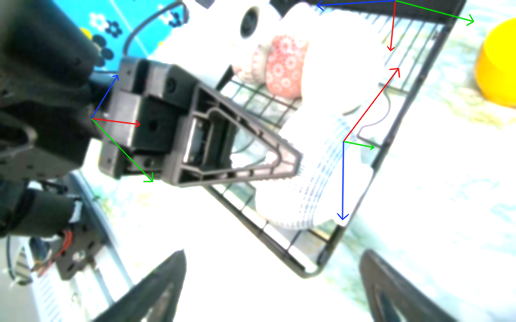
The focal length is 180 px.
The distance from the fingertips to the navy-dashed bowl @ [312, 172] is 62 millimetres.
